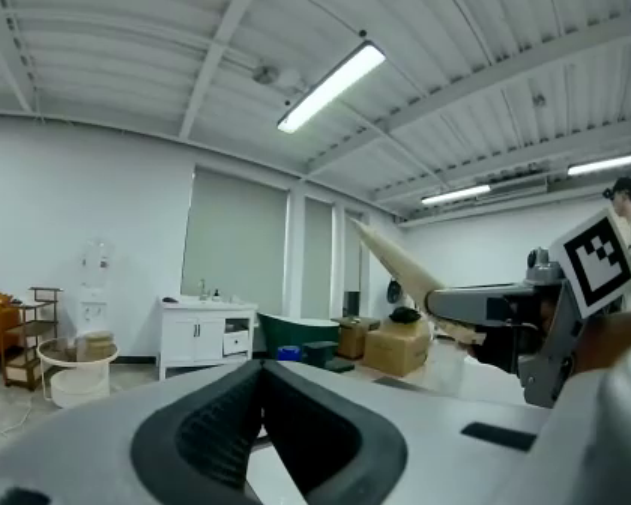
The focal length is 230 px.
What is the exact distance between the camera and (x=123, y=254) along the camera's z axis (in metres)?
1.973

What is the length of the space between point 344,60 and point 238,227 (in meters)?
2.399

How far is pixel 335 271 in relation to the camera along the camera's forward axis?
423.8cm

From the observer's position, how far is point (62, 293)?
1.458 m

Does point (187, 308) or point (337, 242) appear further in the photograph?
point (337, 242)

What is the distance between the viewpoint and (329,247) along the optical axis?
4.265 metres

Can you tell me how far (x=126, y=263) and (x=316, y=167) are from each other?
2955 mm

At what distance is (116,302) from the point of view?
6.134 ft

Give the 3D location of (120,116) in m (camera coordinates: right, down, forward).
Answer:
(-2.205, -1.667, 1.801)

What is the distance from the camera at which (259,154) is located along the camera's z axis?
3.042 metres

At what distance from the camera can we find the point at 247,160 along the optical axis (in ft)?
10.446

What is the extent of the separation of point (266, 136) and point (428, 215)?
166.69 inches

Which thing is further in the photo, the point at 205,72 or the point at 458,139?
the point at 458,139

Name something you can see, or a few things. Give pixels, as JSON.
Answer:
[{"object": "tube", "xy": [398, 263]}]

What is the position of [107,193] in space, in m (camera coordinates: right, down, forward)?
(-2.349, -0.710, 1.868)

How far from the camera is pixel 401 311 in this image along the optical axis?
10.942ft

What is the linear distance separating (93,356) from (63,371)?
32.8 cm

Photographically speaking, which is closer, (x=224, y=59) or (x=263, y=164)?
(x=224, y=59)
